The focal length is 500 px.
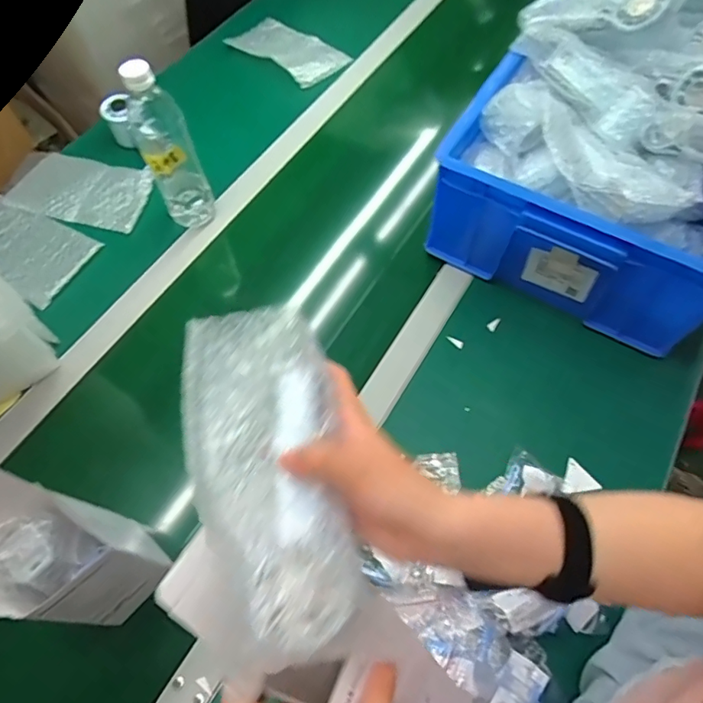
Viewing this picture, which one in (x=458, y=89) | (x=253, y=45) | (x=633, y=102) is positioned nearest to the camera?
(x=633, y=102)

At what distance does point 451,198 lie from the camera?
589mm

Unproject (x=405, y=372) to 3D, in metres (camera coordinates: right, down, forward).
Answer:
(0.079, 0.031, 0.733)

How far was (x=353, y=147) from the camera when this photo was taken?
5.151 feet

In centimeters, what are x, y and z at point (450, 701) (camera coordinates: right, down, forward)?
(7.3, 25.6, 36.5)

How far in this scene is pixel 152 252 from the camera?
0.731 meters

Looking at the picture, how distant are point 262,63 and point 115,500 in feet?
2.556

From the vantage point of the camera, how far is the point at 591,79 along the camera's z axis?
0.575m

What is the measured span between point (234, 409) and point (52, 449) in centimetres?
57.5

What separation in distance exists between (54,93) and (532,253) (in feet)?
5.063

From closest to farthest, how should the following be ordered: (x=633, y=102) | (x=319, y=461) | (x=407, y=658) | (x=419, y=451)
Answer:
(x=319, y=461)
(x=407, y=658)
(x=633, y=102)
(x=419, y=451)

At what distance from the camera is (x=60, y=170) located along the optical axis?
77.8cm

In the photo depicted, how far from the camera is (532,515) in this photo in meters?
0.301

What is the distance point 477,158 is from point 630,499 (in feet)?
1.337

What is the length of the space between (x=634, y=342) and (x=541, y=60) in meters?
0.363

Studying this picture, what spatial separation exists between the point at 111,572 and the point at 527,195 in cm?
54.1

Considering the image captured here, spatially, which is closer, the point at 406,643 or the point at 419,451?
the point at 406,643

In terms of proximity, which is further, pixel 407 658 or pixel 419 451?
pixel 419 451

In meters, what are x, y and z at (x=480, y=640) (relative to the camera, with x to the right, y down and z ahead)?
(0.116, 0.262, 0.450)

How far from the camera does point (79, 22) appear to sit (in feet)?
4.628

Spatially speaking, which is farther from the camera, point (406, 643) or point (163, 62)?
point (163, 62)

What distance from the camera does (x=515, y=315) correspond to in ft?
2.105

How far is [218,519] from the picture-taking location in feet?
0.872
